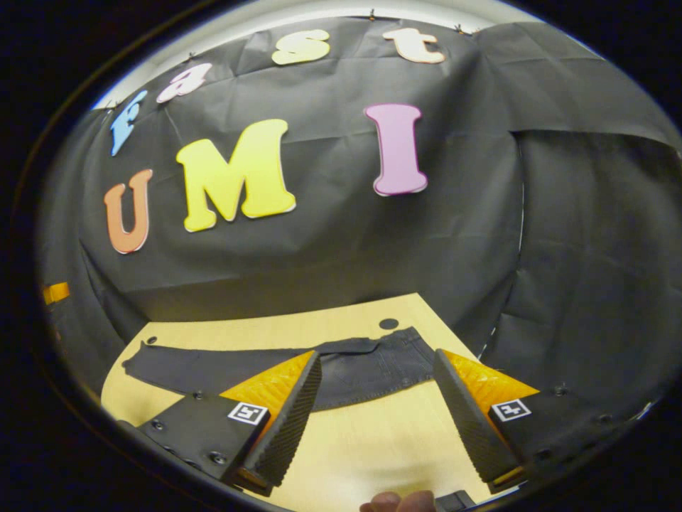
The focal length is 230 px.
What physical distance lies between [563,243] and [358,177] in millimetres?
688

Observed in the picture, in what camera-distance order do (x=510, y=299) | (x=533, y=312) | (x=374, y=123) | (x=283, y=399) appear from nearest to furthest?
(x=283, y=399) < (x=374, y=123) < (x=533, y=312) < (x=510, y=299)

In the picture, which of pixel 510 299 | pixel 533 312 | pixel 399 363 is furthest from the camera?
pixel 510 299

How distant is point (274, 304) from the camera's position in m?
0.698

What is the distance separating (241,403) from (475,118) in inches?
34.14

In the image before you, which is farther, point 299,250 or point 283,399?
point 299,250

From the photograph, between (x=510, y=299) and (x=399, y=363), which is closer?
(x=399, y=363)

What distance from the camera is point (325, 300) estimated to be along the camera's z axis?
710 mm

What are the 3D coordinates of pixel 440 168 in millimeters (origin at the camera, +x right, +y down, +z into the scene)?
(282, -298, 579)

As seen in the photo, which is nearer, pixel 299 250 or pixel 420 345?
pixel 420 345

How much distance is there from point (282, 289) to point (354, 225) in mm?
307

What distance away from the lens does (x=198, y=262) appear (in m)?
0.611

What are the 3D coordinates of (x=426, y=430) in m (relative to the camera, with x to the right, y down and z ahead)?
(0.123, 0.323, 0.244)

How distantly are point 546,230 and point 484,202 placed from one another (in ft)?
0.824

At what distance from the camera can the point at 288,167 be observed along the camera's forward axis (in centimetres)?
55.5

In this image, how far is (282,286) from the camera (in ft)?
2.195

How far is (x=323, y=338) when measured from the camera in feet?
1.865

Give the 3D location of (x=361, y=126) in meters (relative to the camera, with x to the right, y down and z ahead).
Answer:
(0.043, -0.404, 0.534)

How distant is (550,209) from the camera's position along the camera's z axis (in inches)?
18.76

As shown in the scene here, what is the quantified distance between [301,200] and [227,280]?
13.88 inches

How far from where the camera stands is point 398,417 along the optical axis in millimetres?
287

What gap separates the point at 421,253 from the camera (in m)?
0.676

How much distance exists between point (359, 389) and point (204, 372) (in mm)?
378
